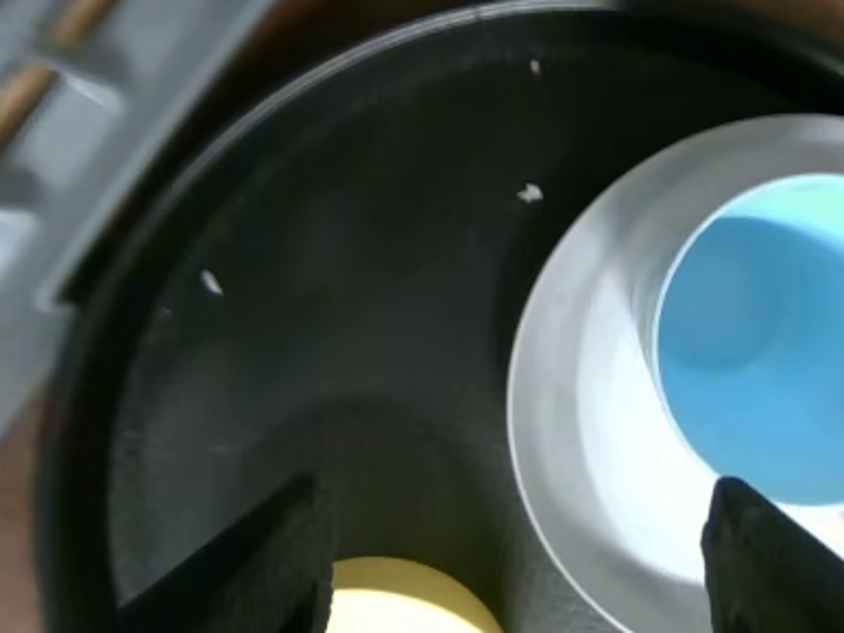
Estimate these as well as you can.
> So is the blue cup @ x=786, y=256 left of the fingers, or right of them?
Right.
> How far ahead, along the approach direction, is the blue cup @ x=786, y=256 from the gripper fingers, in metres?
0.146 metres.
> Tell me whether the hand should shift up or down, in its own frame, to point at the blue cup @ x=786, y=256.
Down.
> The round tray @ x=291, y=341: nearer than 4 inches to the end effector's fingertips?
No.
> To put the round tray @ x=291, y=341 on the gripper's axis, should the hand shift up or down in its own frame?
Down.
